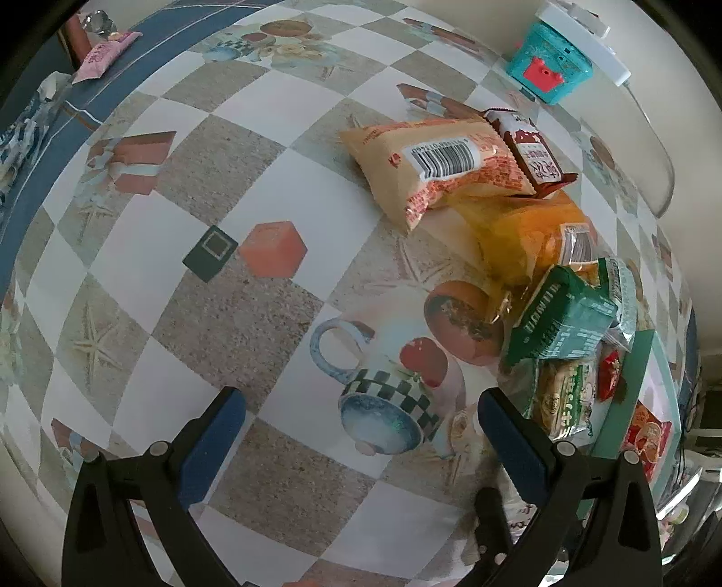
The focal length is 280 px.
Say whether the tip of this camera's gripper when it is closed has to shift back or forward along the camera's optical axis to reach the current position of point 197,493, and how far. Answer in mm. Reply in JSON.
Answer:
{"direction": "back", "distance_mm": 72}

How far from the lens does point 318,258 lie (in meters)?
0.127

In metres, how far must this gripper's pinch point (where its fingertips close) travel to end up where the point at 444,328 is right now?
0.050

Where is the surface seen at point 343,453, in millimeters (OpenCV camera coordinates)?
(-8, 67, 117)

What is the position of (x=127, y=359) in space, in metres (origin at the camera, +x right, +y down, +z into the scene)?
(-0.117, 0.025, 0.102)

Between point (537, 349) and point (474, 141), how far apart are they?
0.351ft

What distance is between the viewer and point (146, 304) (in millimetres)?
108

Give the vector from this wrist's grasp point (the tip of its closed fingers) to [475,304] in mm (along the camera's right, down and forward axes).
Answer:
(62, -38, 9)

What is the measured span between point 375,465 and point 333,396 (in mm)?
41

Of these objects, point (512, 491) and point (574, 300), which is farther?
point (512, 491)

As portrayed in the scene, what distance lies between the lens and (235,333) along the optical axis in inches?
4.56

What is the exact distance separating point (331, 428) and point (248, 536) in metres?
0.081

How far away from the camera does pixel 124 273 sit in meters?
0.107

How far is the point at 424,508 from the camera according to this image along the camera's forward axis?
0.120 m

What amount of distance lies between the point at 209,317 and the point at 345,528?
126 mm

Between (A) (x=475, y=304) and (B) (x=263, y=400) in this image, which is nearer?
(B) (x=263, y=400)

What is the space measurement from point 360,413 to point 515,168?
15.7 cm

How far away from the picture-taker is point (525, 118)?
0.456 ft

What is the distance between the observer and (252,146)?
0.128 metres

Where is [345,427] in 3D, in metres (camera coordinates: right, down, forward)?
(-0.006, 0.054, 0.119)

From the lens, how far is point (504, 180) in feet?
0.423

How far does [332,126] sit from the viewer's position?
138 millimetres

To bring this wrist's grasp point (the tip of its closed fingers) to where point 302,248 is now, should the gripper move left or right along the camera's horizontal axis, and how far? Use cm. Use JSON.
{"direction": "left", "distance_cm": 2.6}

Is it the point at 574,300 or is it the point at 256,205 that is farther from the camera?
the point at 256,205

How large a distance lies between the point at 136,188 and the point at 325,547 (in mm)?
228
